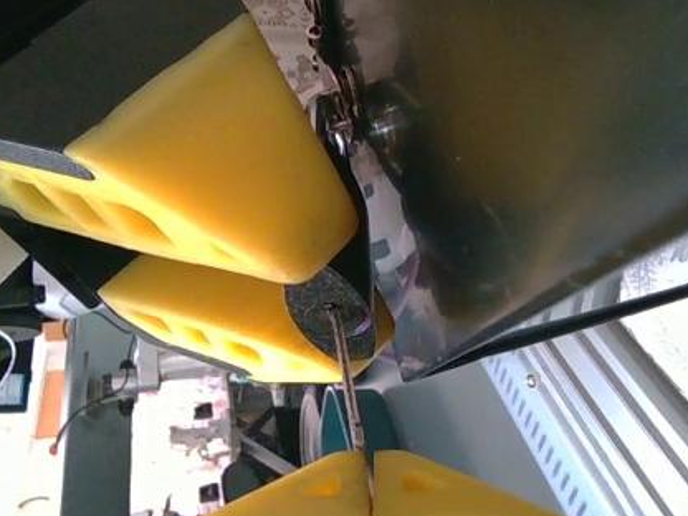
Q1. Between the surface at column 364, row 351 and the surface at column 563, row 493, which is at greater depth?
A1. surface at column 563, row 493

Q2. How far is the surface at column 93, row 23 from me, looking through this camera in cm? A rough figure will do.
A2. 11

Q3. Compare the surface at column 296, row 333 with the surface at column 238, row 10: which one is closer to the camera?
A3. surface at column 238, row 10

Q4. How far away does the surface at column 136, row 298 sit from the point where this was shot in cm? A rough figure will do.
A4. 14

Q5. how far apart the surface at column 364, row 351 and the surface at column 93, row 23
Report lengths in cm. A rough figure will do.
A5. 7

